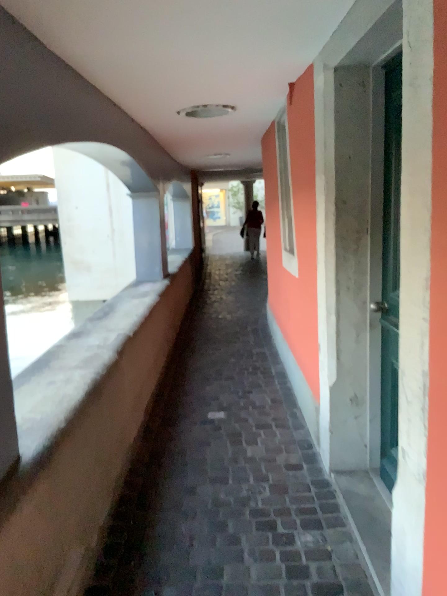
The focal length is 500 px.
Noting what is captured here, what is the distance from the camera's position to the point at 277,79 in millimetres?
2646

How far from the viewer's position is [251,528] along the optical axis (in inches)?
81.8

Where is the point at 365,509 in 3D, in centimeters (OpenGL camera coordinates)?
(61, -94, -213)

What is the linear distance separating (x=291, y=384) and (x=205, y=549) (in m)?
1.51

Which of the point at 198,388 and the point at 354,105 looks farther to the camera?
the point at 198,388

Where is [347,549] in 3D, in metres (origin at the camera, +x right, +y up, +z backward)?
(0.48, -1.00, -1.94)

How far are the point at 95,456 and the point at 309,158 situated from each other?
5.79 feet

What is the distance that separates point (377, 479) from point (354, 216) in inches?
48.5

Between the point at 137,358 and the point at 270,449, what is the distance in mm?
950

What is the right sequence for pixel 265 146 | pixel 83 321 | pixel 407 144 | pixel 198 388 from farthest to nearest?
pixel 265 146 → pixel 198 388 → pixel 83 321 → pixel 407 144

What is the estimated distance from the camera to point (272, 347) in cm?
449

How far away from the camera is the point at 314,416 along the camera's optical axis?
9.49 ft

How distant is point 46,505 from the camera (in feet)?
4.98

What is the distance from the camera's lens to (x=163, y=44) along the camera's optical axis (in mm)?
1944

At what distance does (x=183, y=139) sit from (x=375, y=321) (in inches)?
123

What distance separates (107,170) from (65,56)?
1.90 m

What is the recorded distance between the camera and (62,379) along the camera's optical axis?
2.11 metres

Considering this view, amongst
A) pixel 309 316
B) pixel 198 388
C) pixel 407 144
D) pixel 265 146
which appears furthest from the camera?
pixel 265 146

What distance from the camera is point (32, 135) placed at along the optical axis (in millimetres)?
1666

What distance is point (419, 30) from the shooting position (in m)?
1.15

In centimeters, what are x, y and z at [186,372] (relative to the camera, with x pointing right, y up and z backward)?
(-29, -65, -396)

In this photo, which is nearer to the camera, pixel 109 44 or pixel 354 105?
pixel 109 44
